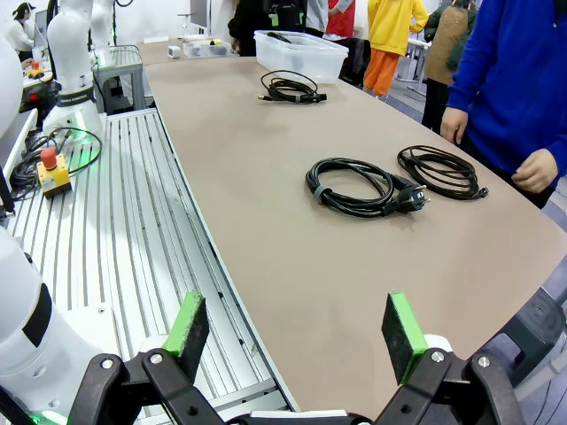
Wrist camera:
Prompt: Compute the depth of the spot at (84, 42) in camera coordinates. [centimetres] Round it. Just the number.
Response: 65

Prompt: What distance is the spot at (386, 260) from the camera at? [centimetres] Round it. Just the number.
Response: 36

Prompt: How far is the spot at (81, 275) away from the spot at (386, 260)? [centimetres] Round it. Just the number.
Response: 47

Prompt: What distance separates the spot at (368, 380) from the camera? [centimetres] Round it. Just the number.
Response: 24

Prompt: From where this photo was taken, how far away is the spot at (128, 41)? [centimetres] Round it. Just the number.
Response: 281

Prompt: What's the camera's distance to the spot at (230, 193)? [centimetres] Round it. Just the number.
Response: 42

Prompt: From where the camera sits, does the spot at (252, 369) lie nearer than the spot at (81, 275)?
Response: Yes.

